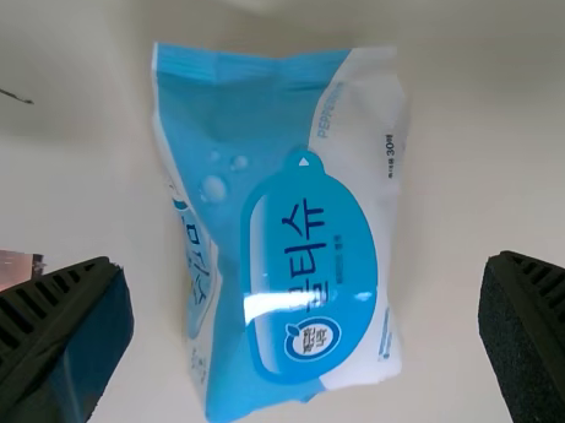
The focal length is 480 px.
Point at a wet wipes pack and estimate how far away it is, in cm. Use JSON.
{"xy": [282, 148], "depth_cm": 13.9}
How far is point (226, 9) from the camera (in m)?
0.174
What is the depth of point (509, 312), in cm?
9.7
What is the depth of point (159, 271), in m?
0.192
